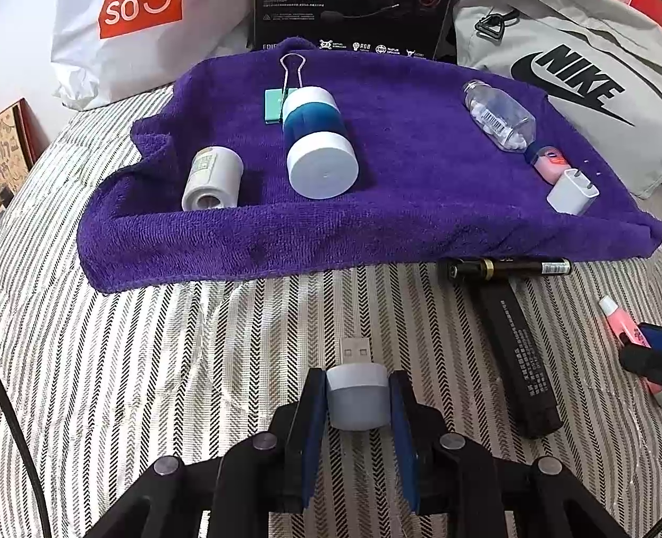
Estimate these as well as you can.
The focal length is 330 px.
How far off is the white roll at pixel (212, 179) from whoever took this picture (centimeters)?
Roughly 14.4 cm.
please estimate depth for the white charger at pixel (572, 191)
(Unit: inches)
That's 6.8 in.
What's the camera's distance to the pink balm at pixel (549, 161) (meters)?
0.199 m.
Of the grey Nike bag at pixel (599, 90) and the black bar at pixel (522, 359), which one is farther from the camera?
The grey Nike bag is deeper.
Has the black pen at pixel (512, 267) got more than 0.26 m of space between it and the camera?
nope
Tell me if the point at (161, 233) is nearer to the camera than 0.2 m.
yep
